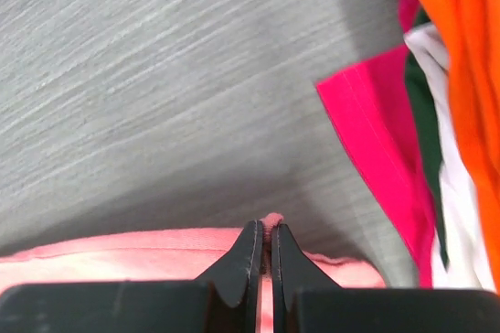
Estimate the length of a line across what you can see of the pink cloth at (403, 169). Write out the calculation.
Physical size ≈ 10.0 cm
Edges: (360, 63), (432, 240)
Size in the image = √((432 - 360)² + (240 - 63)²) = 191 px
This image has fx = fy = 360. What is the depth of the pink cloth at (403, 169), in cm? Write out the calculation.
Depth = focal length × physical size / size in the image = 360 × 10.0 / 191 = 18.8 cm
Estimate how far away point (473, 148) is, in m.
0.115
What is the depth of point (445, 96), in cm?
13.9
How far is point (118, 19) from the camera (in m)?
0.215
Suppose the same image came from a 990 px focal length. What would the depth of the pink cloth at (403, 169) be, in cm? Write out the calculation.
Depth = focal length × physical size / size in the image = 990 × 10.0 / 191 = 51.8 cm
